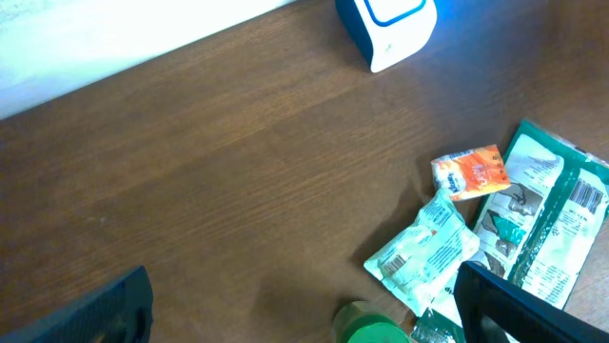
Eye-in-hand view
the packet at column 415, row 263 forward distance from tips along the gripper's pointing direction	19.1 cm.
the green package at column 540, row 219 left-right relation to gripper	Right.
the green package at column 540, row 219 along-axis offset from fingertips	23.2 cm.
lateral correction for the packet at column 415, row 263	Right.
